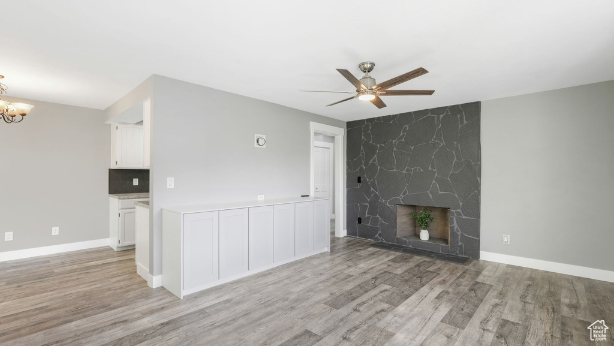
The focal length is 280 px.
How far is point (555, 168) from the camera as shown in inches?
147

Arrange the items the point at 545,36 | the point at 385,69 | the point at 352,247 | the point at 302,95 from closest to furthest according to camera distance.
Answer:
the point at 545,36, the point at 385,69, the point at 302,95, the point at 352,247

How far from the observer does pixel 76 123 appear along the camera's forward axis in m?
4.70

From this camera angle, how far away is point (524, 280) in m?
3.43

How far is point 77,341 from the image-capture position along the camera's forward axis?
212 centimetres

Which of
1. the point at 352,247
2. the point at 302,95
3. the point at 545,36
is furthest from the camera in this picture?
the point at 352,247

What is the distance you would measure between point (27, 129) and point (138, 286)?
3291 millimetres

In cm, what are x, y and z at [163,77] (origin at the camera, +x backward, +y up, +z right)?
(-321, 112, -166)

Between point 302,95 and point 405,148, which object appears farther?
point 405,148

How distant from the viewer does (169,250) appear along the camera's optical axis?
10.0 ft

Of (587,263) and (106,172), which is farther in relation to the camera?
(106,172)

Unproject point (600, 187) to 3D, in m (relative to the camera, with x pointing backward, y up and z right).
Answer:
(-3.45, -0.19, 3.67)

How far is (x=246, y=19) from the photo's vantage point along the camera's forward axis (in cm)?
207

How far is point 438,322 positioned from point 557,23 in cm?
259

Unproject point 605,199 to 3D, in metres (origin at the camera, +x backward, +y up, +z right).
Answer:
(-3.42, -0.33, 3.70)

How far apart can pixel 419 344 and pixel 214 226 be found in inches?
90.1

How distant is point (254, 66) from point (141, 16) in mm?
1135

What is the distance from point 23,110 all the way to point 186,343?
10.7 ft

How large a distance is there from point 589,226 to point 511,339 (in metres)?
2.45

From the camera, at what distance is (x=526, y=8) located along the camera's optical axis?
1.92m

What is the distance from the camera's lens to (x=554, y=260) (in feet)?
12.2

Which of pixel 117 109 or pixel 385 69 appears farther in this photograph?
pixel 117 109

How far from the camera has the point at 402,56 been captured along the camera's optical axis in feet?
8.79
